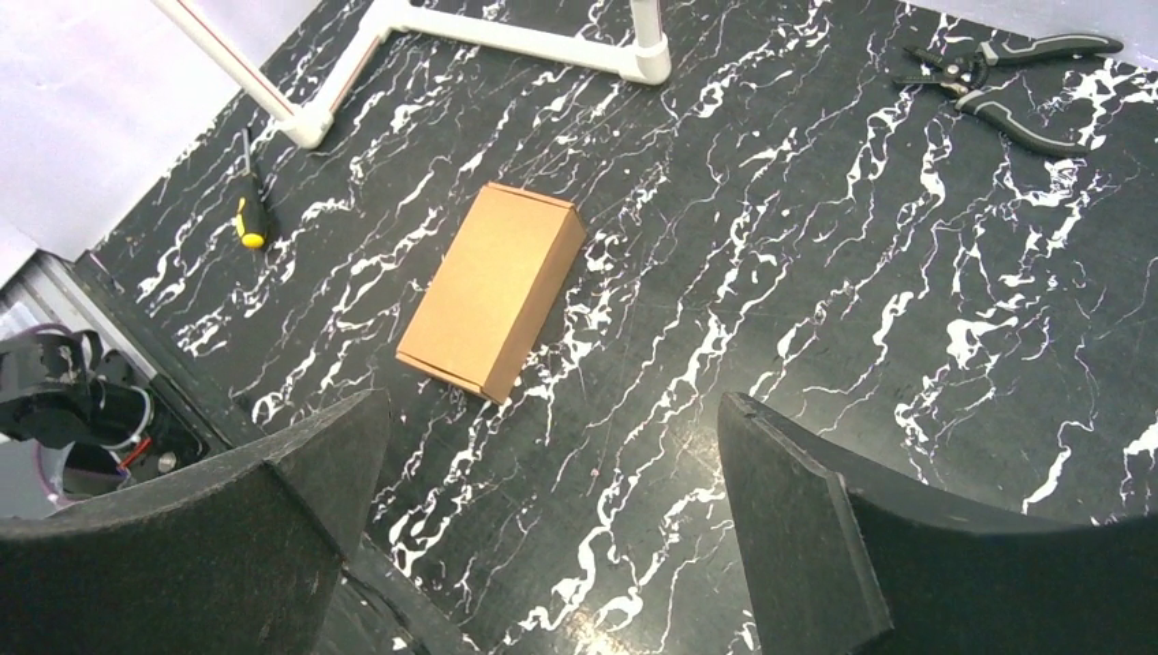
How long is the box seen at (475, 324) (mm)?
182 mm
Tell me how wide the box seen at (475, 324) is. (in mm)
104 mm
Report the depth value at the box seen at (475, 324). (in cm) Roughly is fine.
50 cm
